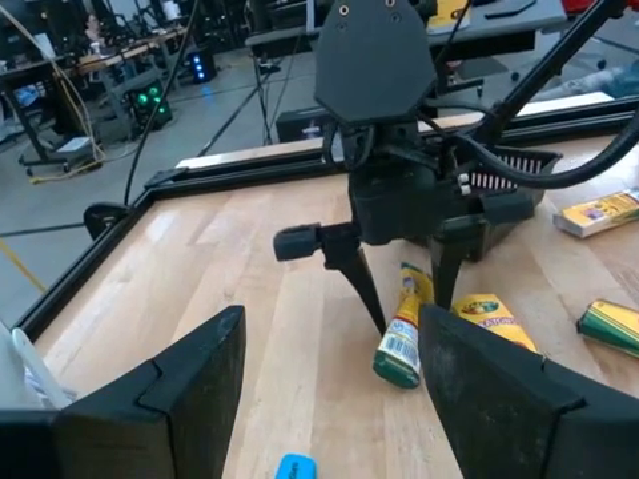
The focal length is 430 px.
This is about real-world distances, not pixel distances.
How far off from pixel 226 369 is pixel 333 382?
240 millimetres

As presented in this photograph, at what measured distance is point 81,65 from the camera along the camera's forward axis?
3.675 meters

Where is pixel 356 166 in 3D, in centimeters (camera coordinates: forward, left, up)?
(27.0, -2.2, 4.5)

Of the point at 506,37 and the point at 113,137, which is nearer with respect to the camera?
the point at 506,37

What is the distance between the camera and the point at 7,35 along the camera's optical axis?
11.545ft

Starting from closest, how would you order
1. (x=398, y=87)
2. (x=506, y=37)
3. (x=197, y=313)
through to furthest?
1. (x=398, y=87)
2. (x=197, y=313)
3. (x=506, y=37)

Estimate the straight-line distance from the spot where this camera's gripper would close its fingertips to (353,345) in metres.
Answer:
0.239

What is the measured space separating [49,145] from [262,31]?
12.307 feet

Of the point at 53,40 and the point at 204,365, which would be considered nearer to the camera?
the point at 204,365

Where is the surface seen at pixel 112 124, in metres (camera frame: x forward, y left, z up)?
(4.330, 2.154, 1.197)

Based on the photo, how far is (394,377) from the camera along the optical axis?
11.48 inches

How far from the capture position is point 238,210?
589mm

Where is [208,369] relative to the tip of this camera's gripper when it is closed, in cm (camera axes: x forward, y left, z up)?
(-3.7, 2.1, -0.2)

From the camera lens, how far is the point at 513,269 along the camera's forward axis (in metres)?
0.384

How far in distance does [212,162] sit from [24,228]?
8.918ft

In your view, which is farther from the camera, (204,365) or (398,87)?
(398,87)

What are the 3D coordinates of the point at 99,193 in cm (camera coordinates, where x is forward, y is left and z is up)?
(308.6, 163.9, 34.1)

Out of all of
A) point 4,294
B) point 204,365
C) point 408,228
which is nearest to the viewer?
point 204,365

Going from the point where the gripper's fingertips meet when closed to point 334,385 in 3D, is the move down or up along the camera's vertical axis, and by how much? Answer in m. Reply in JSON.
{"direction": "down", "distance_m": 0.084}

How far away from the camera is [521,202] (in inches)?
11.54

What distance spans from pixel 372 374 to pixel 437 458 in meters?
0.074

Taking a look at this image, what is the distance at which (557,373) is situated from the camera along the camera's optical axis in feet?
0.233

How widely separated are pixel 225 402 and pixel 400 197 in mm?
197

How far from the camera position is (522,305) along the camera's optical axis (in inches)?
13.56

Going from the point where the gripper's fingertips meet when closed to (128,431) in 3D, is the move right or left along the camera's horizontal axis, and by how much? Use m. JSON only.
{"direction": "left", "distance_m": 0.023}

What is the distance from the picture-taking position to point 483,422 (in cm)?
7.7
